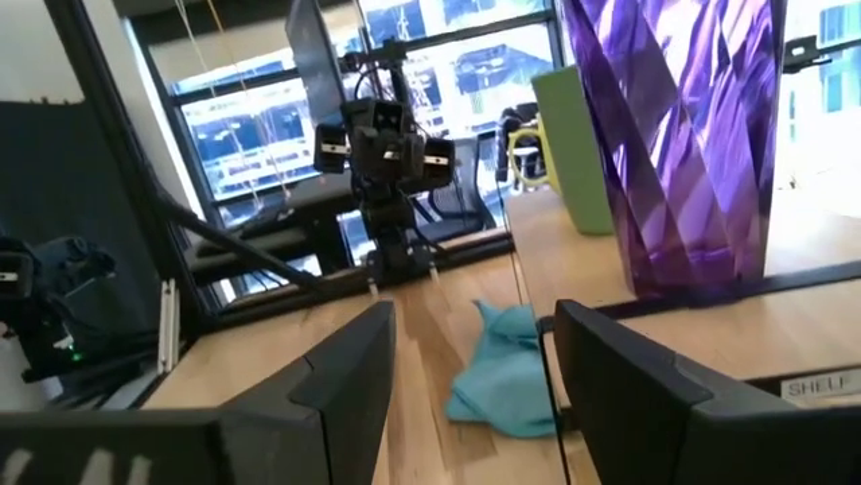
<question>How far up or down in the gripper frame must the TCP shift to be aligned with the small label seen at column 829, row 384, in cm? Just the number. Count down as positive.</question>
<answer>4.2</answer>
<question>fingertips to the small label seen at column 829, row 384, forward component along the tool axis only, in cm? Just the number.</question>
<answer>2.6</answer>
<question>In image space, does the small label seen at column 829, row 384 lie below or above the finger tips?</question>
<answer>below</answer>
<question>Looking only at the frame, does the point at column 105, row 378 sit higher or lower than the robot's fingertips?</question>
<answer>lower</answer>
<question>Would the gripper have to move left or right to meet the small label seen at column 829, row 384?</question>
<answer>right</answer>
